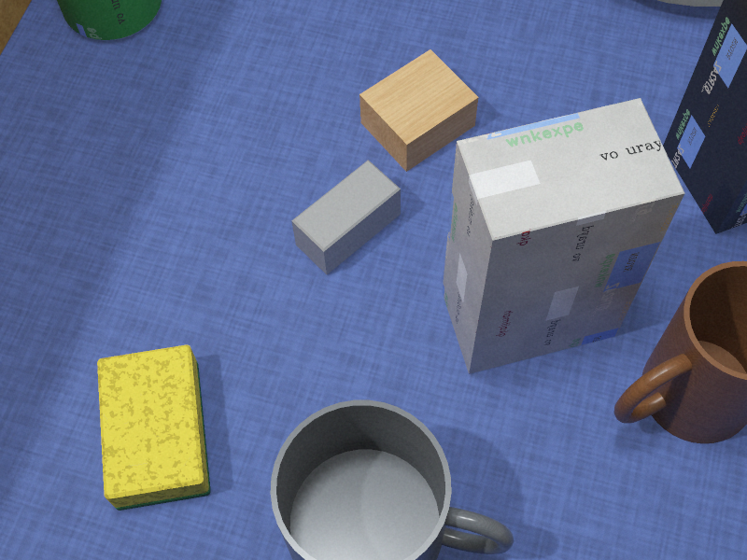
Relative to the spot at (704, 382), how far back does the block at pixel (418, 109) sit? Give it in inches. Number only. 5.6
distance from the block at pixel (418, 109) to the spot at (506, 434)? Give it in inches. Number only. 8.7
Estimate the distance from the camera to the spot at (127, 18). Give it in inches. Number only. 29.3
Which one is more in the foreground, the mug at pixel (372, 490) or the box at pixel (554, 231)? box
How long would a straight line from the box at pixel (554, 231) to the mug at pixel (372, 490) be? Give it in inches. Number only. 8.0
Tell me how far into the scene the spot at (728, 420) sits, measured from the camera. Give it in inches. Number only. 22.9
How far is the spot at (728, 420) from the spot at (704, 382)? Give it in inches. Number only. 1.9
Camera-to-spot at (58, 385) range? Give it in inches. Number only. 25.4
